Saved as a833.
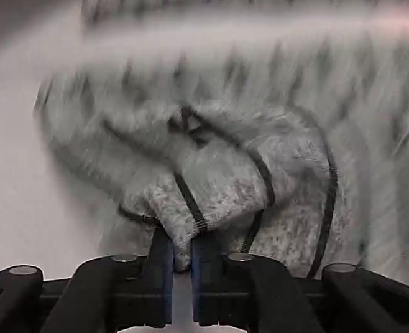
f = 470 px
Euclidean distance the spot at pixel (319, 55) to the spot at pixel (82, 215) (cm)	16
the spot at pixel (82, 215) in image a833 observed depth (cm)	23
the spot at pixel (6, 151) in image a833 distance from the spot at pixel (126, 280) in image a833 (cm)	17
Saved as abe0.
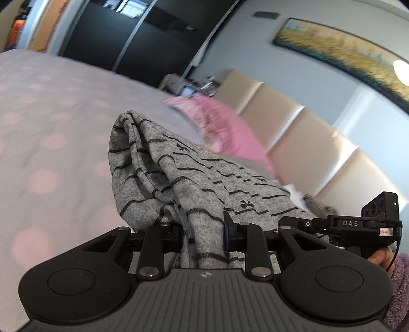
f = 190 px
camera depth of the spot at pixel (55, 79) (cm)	59
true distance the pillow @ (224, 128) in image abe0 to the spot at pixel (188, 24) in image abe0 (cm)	182
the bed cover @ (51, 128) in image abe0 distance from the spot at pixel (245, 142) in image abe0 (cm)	88
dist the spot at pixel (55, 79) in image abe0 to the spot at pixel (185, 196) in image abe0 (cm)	94
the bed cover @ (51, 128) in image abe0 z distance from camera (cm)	38
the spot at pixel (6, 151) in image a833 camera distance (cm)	24
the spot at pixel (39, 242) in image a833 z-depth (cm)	22
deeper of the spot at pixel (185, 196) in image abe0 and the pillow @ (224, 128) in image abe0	pillow @ (224, 128) in image abe0
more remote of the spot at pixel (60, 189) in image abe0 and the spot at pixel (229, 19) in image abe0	spot at pixel (229, 19) in image abe0
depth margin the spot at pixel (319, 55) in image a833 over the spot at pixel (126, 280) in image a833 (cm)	16
